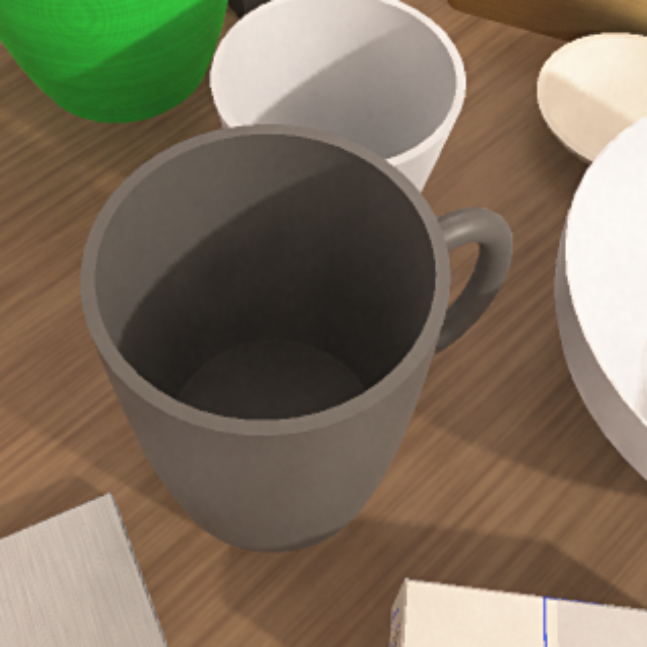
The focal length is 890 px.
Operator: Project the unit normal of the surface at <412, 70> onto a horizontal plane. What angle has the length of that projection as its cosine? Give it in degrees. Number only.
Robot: 9
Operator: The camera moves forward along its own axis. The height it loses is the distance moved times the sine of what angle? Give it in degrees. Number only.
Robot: 61
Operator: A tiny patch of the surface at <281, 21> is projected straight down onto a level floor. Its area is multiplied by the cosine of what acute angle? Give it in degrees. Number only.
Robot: 81
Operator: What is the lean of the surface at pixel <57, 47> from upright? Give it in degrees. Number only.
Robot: 6
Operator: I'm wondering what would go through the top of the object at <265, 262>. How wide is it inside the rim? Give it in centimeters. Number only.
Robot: 8.2
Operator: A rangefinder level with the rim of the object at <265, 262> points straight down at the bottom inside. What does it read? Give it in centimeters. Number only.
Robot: 10.6
